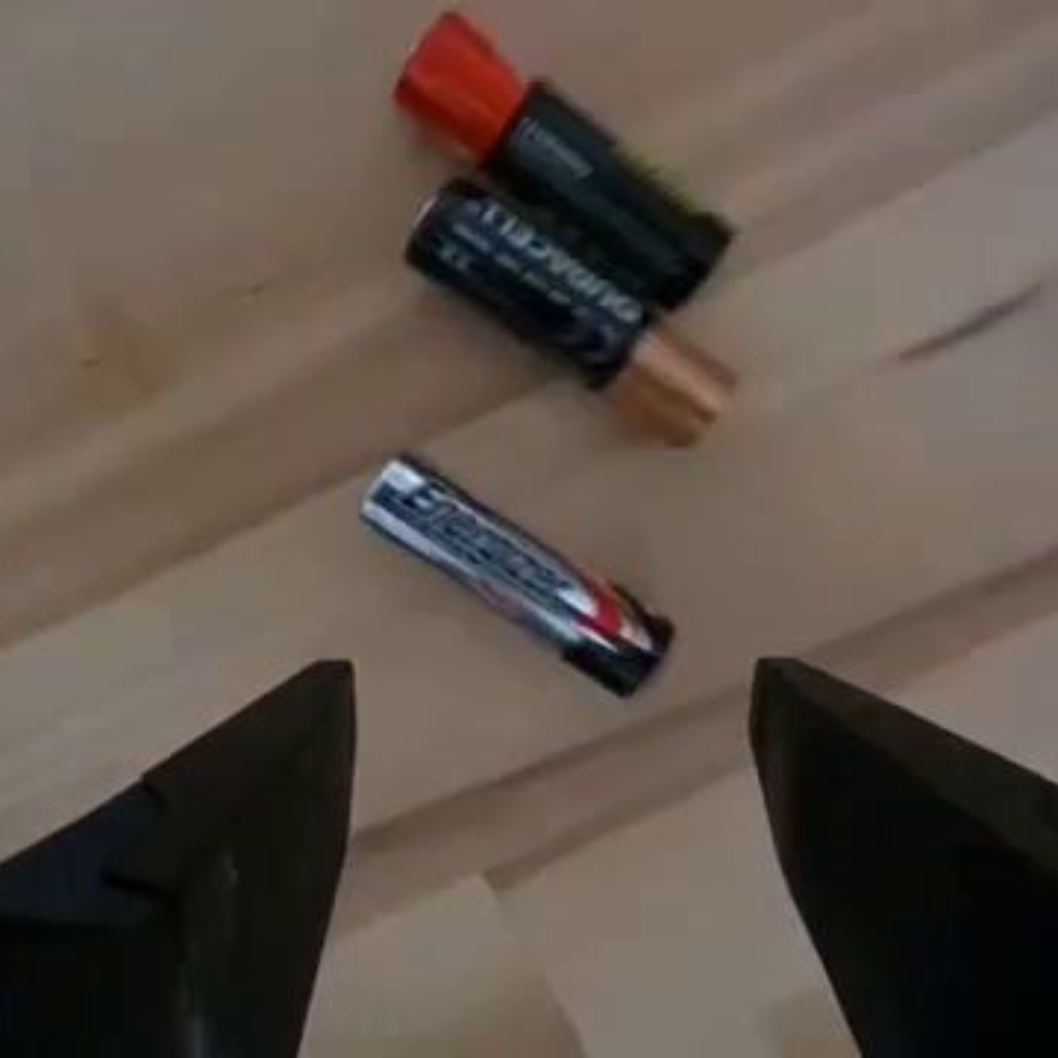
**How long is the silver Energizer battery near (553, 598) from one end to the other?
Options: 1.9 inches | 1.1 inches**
1.9 inches

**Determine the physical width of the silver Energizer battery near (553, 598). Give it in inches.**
0.4 inches

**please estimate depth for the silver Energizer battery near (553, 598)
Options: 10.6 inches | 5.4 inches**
5.4 inches

